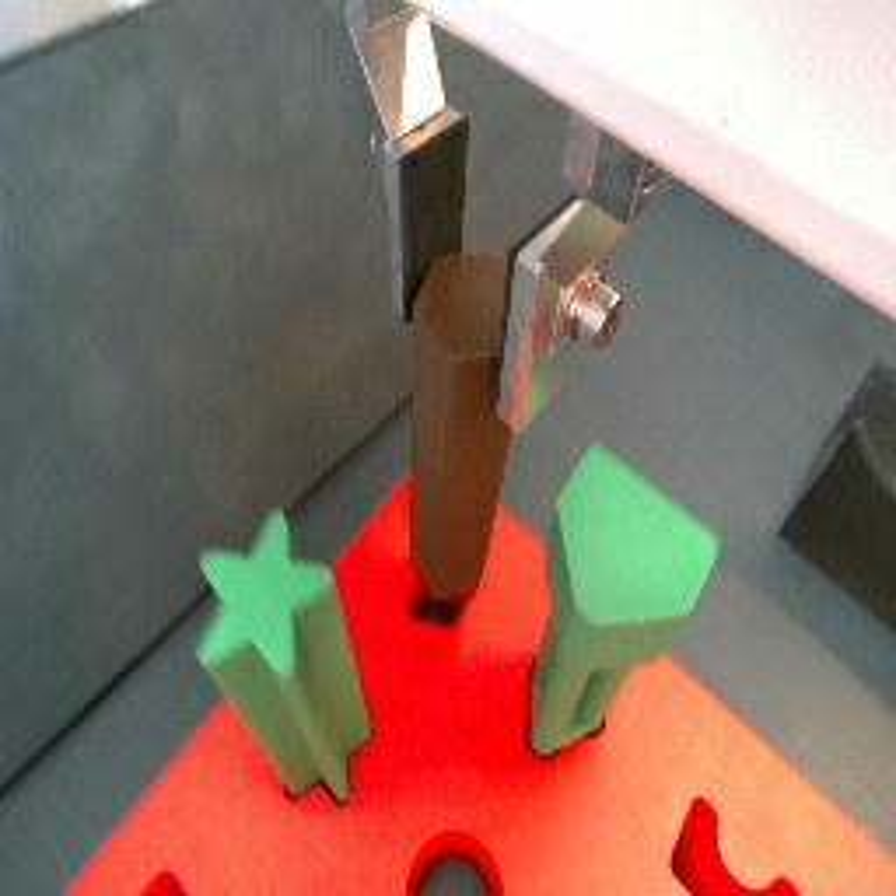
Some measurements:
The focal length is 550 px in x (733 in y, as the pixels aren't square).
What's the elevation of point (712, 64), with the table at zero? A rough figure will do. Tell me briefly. Point (712, 64) is 25 cm above the table.
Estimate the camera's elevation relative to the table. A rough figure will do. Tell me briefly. The camera is 28 cm above the table.
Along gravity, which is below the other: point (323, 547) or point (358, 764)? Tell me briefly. The one that's lower is point (323, 547).
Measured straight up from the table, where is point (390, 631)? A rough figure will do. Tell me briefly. Measured up from the table, point (390, 631) is at 5 cm.
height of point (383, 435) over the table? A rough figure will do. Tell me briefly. Point (383, 435) is 0 cm above the table.
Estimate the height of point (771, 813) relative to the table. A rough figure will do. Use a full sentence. Relative to the table, the height of point (771, 813) is 5 cm.
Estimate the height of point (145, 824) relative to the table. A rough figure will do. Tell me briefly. Measured up from the table, point (145, 824) is at 5 cm.
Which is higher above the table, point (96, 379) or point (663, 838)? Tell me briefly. The one that's higher is point (96, 379).
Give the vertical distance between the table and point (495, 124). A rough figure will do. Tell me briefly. Point (495, 124) is 7 cm above the table.
